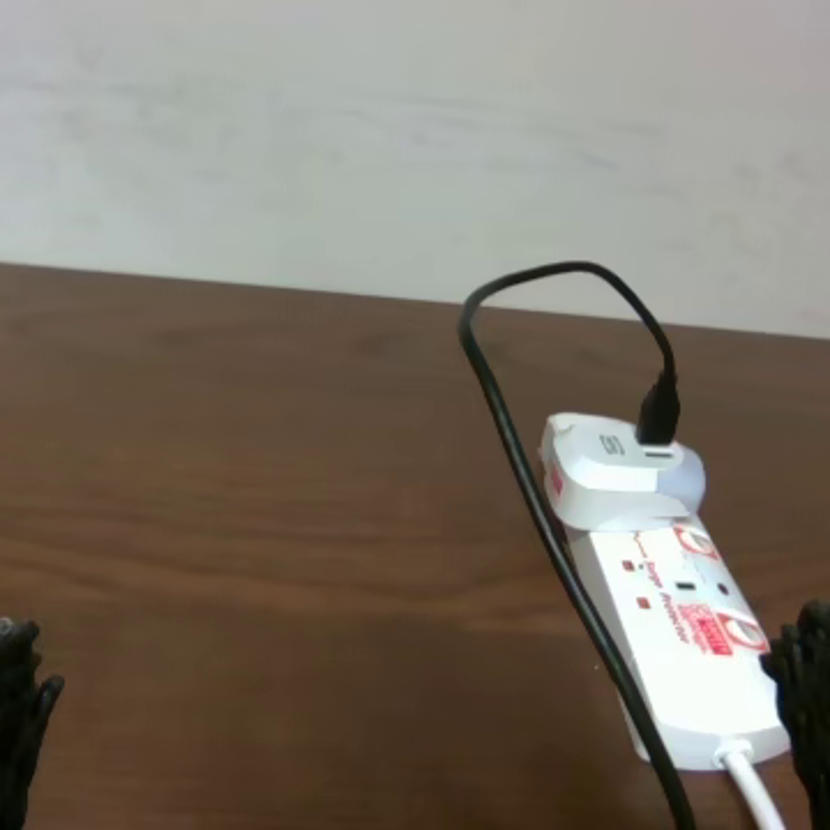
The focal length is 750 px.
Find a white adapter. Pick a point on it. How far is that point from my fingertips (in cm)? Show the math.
Where the fingertips would meet: at (388, 686), depth ≈ 9.5 cm
White adapter: at (623, 487), depth ≈ 34.2 cm
Forward = object depth - fingertip depth = 34.2 - 9.5 = 24.7 cm
Right of the fingertips ≈ 10.7 cm
Down from the fingertips ≈ 0.0 cm
Distance = sqrt(forward^2 + right^2 + down^2) = sqrt(24.7^2 + 10.7^2 + 0.0^2) = 26.9 cm
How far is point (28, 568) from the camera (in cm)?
32.5
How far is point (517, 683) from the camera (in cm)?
30.1
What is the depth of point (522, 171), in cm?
56.9
